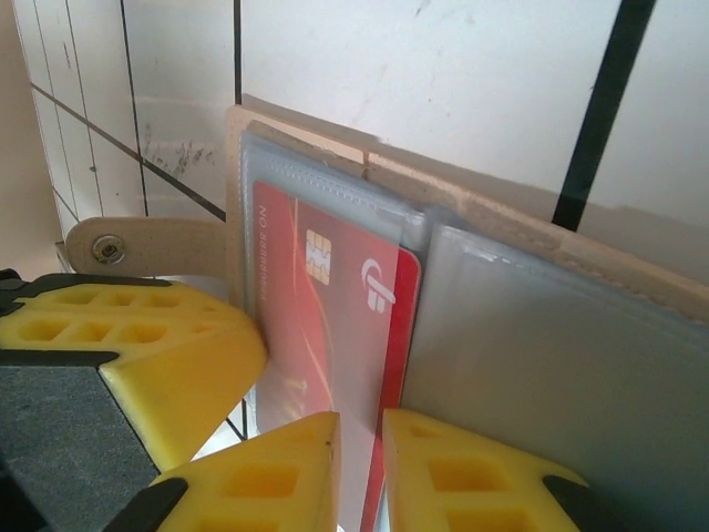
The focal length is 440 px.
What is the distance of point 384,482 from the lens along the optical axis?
0.327 ft

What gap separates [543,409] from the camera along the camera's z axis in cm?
6.8

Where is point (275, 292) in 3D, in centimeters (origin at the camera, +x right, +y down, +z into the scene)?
(-2.2, 0.6, 12.1)

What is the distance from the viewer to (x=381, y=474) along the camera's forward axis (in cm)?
10.0

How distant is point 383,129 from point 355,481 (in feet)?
0.28

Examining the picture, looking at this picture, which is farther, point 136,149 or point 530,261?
point 136,149

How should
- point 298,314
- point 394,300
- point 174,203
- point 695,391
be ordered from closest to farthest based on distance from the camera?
point 695,391, point 394,300, point 298,314, point 174,203

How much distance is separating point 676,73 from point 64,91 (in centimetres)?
36.0

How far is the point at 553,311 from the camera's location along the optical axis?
0.208 ft

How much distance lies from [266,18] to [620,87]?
0.09 m

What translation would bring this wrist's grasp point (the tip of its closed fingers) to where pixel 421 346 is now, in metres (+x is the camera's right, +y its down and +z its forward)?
(0.011, -0.020, -0.011)

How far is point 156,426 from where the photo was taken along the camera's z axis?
101 millimetres

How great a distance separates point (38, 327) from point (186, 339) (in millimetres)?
38

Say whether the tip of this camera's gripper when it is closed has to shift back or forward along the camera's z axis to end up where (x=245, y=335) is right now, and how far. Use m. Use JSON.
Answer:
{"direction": "forward", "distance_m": 0.027}

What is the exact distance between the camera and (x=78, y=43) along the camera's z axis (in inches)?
9.70

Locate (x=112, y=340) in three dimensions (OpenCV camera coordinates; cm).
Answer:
(-5.9, 1.7, 10.5)

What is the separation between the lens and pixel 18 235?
1.620 ft

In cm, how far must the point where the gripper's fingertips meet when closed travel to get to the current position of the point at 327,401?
2.0

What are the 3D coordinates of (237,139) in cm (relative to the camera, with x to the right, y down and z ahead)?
(-3.3, -3.7, 12.3)

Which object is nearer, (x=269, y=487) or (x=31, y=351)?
(x=269, y=487)

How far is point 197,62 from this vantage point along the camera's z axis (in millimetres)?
140

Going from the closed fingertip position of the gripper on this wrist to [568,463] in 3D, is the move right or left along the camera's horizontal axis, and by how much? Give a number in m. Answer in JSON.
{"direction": "right", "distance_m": 0.031}

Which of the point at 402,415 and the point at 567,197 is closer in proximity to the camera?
the point at 567,197

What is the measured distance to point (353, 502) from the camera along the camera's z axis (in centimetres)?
11.2

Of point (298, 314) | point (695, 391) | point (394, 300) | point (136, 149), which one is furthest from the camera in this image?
point (136, 149)

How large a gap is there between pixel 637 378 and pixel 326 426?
0.05 meters

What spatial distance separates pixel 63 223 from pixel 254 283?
429mm
